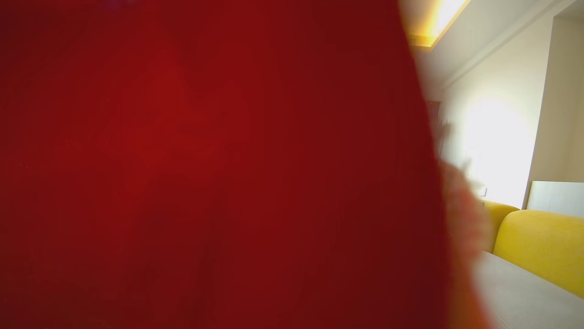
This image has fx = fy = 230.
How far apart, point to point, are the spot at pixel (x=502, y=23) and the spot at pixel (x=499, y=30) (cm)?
7.2 centimeters.
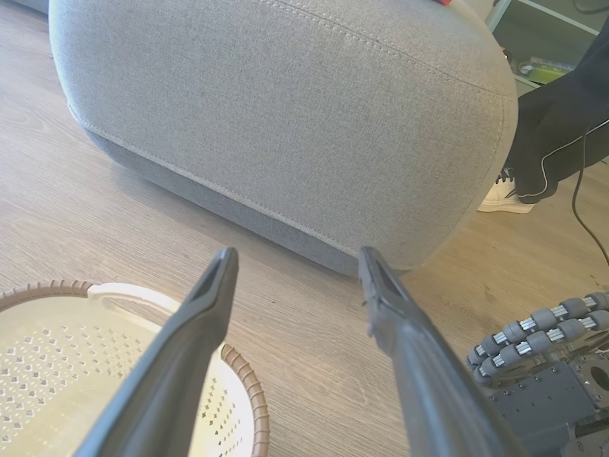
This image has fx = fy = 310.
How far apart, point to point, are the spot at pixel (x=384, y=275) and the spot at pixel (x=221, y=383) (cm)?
21.5 centimeters.
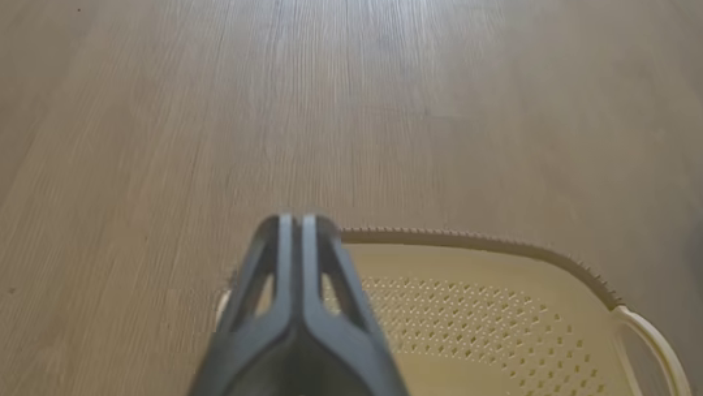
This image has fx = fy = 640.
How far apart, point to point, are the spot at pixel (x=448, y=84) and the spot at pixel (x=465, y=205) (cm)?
22.1 centimeters.
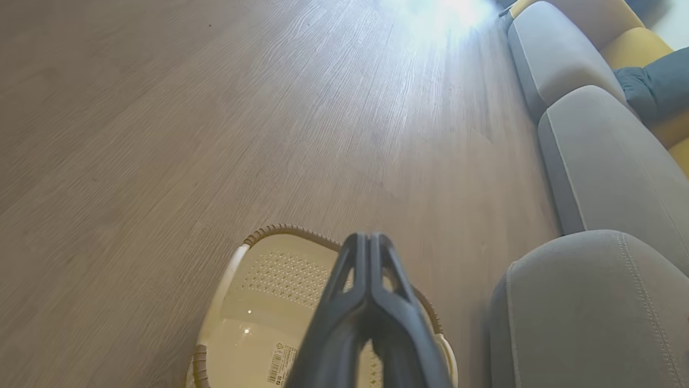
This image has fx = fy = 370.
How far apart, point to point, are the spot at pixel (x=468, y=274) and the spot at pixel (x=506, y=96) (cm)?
118.2 centimeters.
